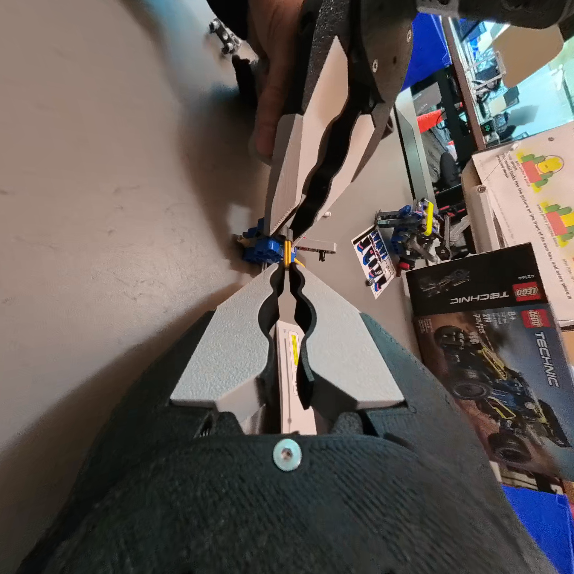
viewer distance to pixel 239,259	172 mm
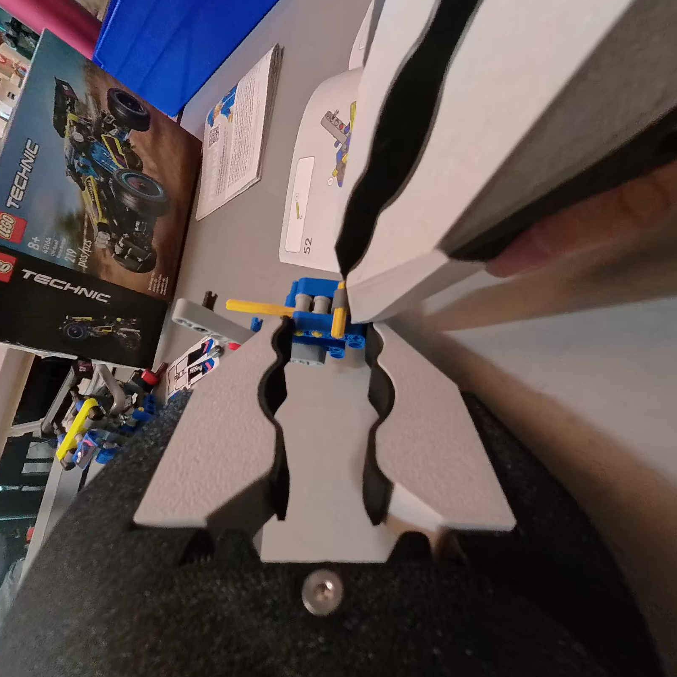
viewer distance to pixel 443,384	98 mm
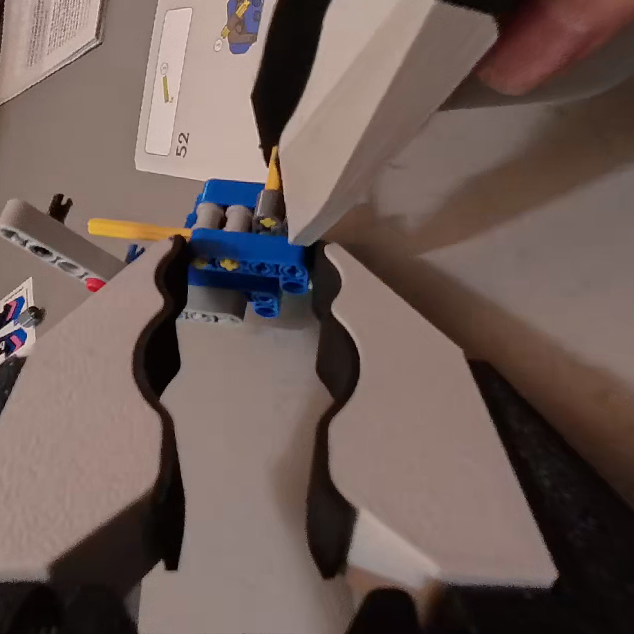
viewer distance to pixel 328,336	110 mm
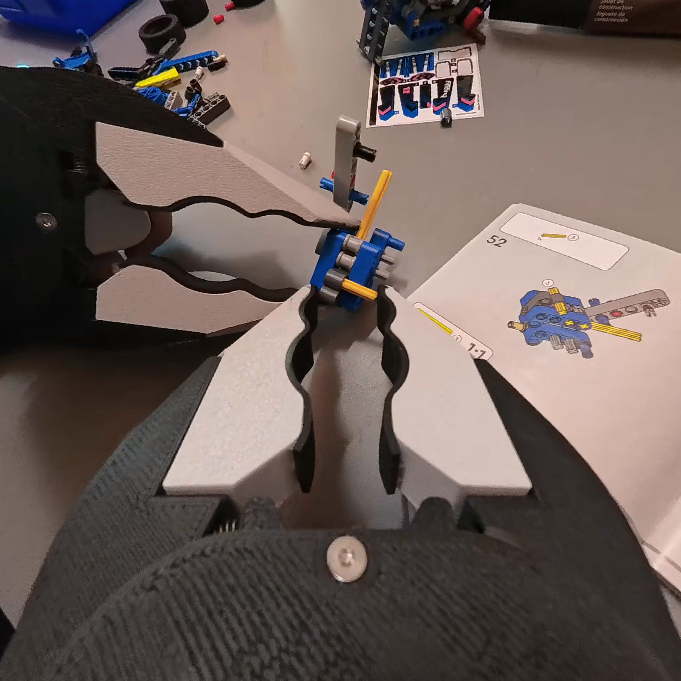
viewer distance to pixel 157,155	121 mm
